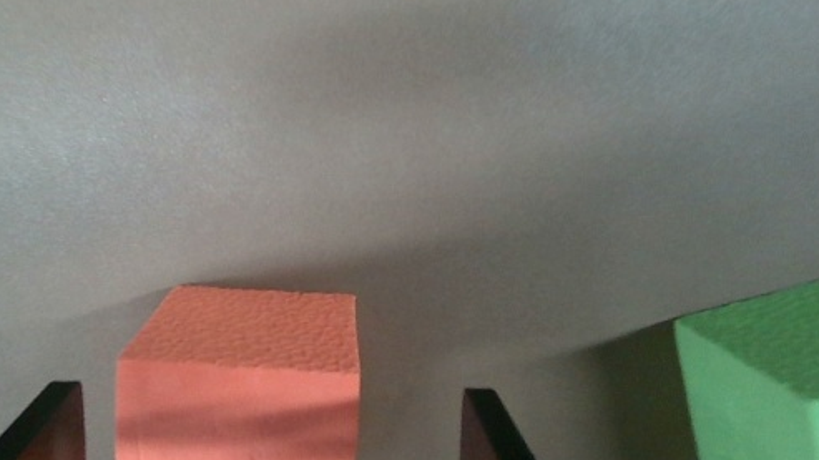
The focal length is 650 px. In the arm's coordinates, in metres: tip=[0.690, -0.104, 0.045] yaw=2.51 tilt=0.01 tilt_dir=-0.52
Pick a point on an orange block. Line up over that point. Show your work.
Orange block: pixel (240, 379)
Going straight down, the gripper lands at: (273, 421)
Offset right in the image ≈ -0.008 m
Offset up in the image ≈ 0.015 m
Image right, in the arm's axes = (cos(yaw), sin(yaw)) = (cos(2.51), sin(2.51)) = (-0.807, 0.590)
Image up, in the arm's axes = (-sin(yaw), cos(yaw)) = (-0.590, -0.807)
Move = offset right × image right + offset up × image up = -0.008 × (-0.807, 0.590) + 0.015 × (-0.590, -0.807) = (-0.002, -0.017) m
New position = tip + move = (0.690, -0.104) + (-0.002, -0.017) = (0.688, -0.121) m
Length of the move = √((-0.002)² + (-0.017)²) = 0.017 m
Already lined up (within 0.02 m)? 0.017 < 0.02, so yes
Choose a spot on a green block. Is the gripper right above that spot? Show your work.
Green block: pixel (761, 357)
Going straight down, the gripper lands at: (273, 421)
Offset right in the image ≈ 0.136 m
Offset up in the image ≈ 0.008 m
Image right, in the arm's axes = (cos(yaw), sin(yaw)) = (cos(2.51), sin(2.51)) = (-0.807, 0.590)
Image up, in the arm's axes = (-sin(yaw), cos(yaw)) = (-0.590, -0.807)
Move = offset right × image right + offset up × image up = 0.136 × (-0.807, 0.590) + 0.008 × (-0.590, -0.807) = (-0.114, 0.074) m
New position = tip + move = (0.690, -0.104) + (-0.114, 0.074) = (0.576, -0.030) m
Length of the move = √((-0.114)² + 0.074²) = 0.136 m
Lined up (within 0.02 m)? 0.136 ≥ 0.02, so no
